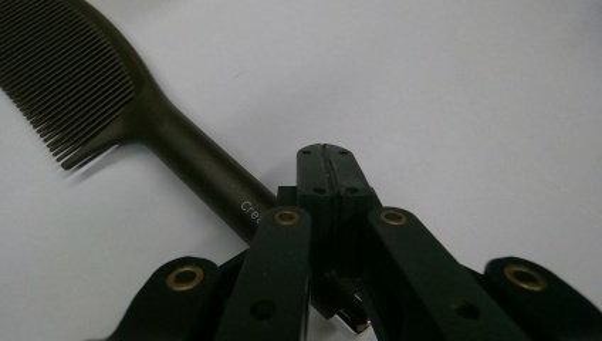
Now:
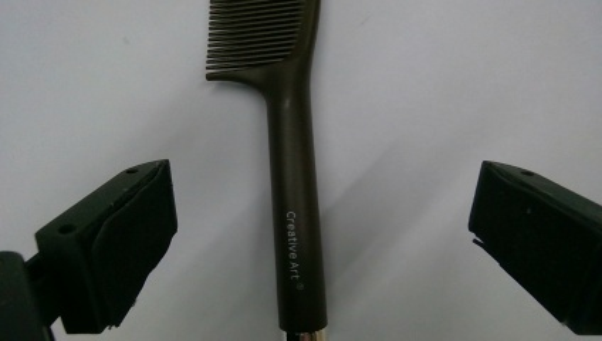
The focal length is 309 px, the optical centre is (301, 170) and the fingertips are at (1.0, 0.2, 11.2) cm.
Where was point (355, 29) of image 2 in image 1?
[229, 82]
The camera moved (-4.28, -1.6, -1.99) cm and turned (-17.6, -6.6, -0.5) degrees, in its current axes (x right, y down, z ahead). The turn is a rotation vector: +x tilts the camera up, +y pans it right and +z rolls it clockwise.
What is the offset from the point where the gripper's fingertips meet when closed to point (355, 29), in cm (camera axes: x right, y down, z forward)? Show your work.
In image 1: (229, 82)
Lens distortion: small
Without the rotation = (229, 82) rotated by (17.6, 6.6, 0.5) degrees = (259, -32)
Disparity in x = 259 − 355 = -96 px
Pixels from centre = 259 − 301 = -42 px
Depth = (focal length × move right − pixels from centre × move ahead) / disparity = (309 × (-4.28) − (-42) × (-1.99)) / (-96) = (-1322.52 − 83.58) / (-96) = -1406.1 / (-96) = 14.6 cm
Right of the camera = (x − centre x) × depth / focal length = (355 − 301) × 14.6 / 309 = 2.6 cm
Down from the camera = (y − centre y) × depth / focal length = (29 − 170) × 14.6 / 309 = -6.7 cm
Offset = (right, down, depth) − fingertips = (2.6, -6.7, 14.6) − (1.0, 0.2, 11.2) = (1.6, -6.9, 3.4) cm
If I closed now, would that point be between the fingertips? no
